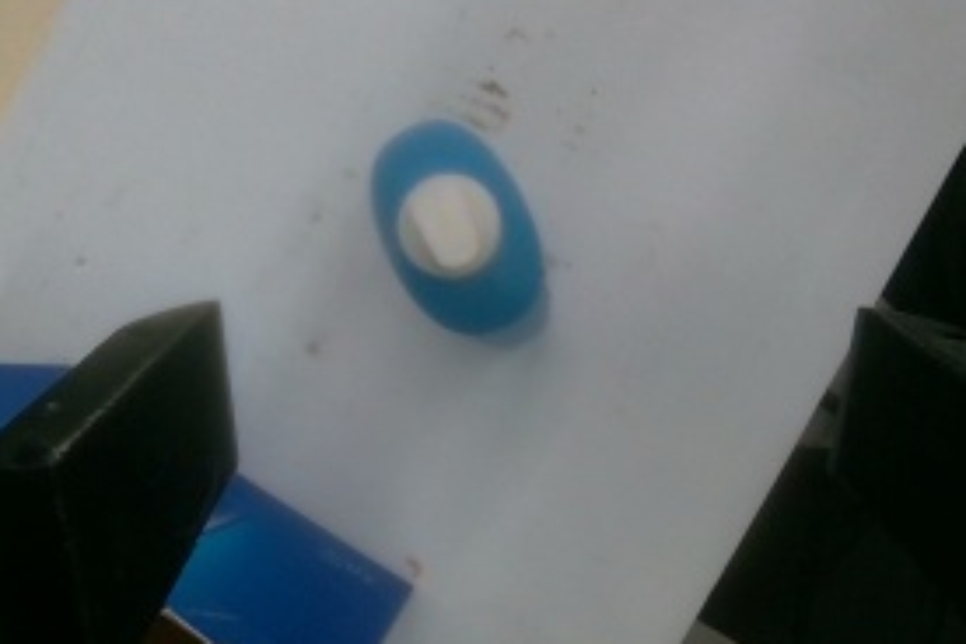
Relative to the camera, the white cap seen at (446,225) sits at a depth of 233 mm.
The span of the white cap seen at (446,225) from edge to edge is 30 mm.
